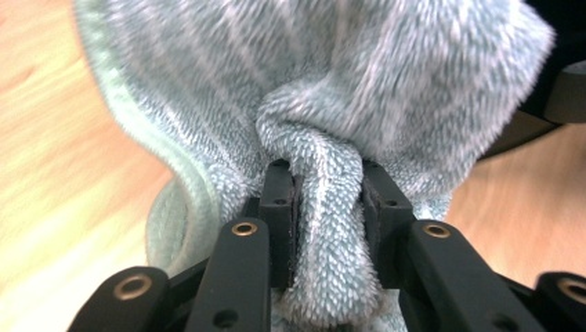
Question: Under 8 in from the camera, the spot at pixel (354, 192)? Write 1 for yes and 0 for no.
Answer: 1

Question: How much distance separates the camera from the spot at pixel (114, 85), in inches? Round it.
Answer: Around 4 in.

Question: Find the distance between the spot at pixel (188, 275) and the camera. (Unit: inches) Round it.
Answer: Estimated at 3 in.

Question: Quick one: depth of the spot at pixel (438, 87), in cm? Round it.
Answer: It's about 8 cm away.

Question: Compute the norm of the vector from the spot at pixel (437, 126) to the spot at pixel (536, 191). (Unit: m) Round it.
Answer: My estimate is 0.11 m.

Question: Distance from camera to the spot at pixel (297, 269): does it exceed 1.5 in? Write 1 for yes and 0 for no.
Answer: 1

